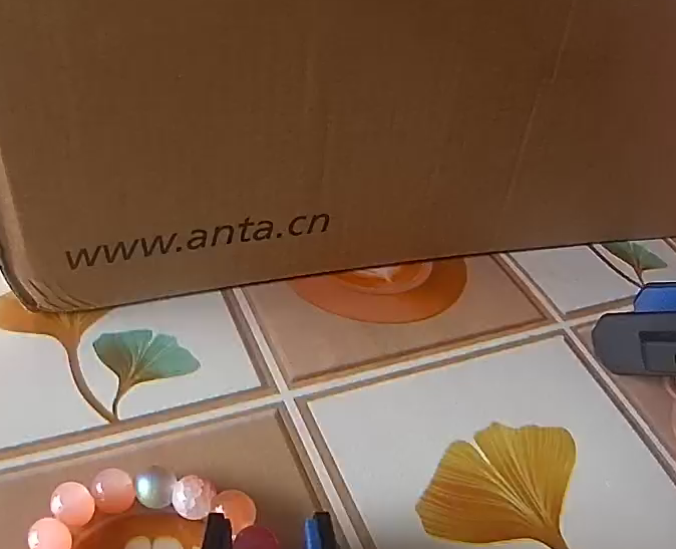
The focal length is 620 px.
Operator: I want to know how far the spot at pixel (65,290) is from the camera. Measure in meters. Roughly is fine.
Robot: Looks like 0.16 meters.
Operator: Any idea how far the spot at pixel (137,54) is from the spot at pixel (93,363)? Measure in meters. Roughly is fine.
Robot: It's about 0.08 meters.
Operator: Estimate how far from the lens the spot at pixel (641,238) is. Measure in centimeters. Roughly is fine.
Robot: Maybe 24 centimeters.
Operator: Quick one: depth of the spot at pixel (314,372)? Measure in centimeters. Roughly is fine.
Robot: I'd say 16 centimeters.
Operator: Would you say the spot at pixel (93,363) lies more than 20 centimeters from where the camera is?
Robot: no
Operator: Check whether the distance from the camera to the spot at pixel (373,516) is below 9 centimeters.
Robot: no
